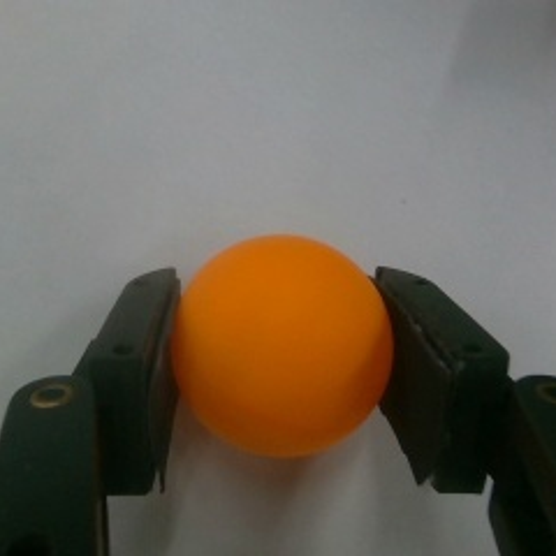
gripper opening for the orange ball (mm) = 36
